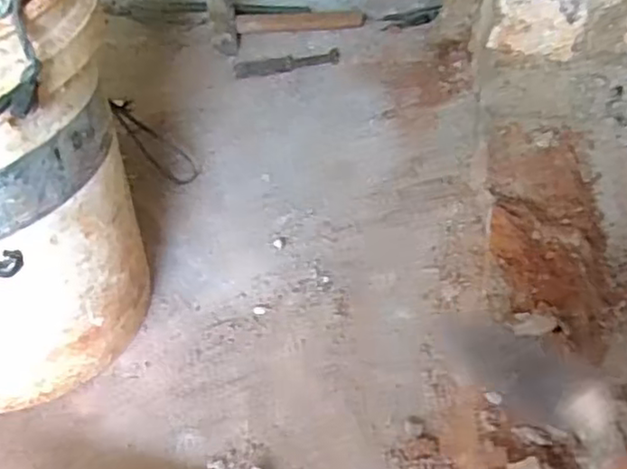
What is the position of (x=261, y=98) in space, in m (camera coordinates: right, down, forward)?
(-0.075, -0.197, 0.989)

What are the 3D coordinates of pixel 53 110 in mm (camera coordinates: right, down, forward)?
(-192, -91, 506)

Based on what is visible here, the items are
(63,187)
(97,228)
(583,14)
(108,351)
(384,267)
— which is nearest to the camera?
(63,187)

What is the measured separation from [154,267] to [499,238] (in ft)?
1.271

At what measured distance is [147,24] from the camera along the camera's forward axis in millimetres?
1140

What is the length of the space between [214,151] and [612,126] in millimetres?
538

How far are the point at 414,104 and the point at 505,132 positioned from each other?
0.156 meters

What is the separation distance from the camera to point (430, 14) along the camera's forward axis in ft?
3.552

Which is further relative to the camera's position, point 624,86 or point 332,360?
point 624,86

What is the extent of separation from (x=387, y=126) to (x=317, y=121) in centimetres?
9.9

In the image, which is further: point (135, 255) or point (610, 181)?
point (610, 181)

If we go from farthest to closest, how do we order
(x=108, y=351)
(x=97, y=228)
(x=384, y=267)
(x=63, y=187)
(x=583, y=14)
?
(x=583, y=14) → (x=384, y=267) → (x=108, y=351) → (x=97, y=228) → (x=63, y=187)

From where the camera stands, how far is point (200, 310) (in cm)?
73.3

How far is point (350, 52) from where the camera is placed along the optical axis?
1052 millimetres

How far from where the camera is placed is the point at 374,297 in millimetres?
735

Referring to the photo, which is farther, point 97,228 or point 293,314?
point 293,314

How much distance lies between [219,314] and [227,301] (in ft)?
0.056

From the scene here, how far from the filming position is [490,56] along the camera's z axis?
3.186 feet

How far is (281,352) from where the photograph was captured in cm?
69.0

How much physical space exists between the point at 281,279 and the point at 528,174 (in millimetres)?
327

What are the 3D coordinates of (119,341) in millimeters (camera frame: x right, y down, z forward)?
(-196, 108, 688)

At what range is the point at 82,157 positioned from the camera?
551 millimetres

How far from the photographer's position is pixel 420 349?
67.5 cm
